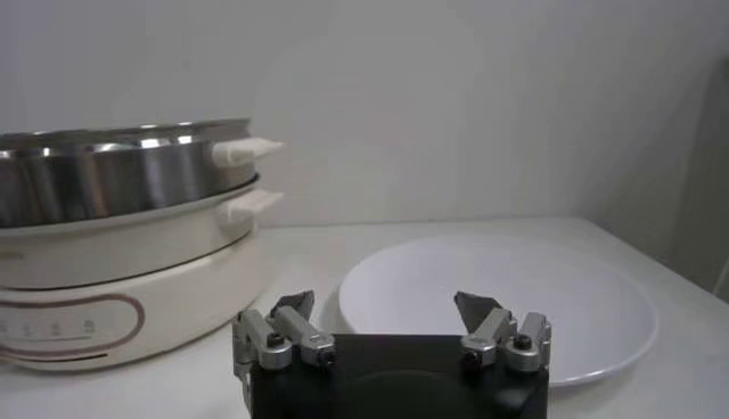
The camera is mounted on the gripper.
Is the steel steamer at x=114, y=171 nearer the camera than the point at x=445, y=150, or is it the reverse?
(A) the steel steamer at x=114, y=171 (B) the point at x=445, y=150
(A)
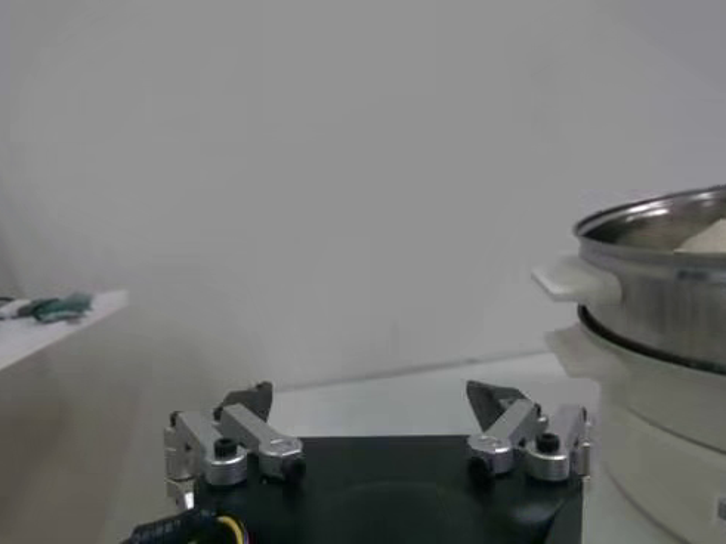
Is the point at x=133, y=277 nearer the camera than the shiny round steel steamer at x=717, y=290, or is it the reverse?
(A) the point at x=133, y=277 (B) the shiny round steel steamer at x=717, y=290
(B)
